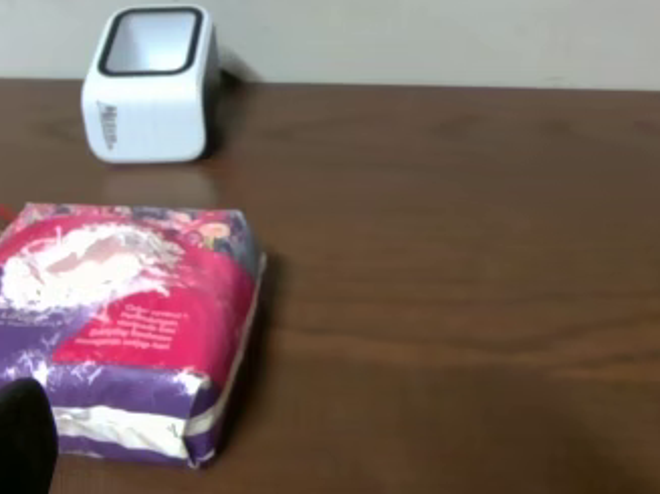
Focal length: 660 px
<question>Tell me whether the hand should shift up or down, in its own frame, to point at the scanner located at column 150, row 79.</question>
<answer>down</answer>
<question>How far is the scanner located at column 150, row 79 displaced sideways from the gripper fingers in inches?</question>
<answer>6.3 inches to the left</answer>
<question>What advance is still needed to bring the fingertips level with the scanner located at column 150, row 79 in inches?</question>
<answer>around 15.2 inches</answer>
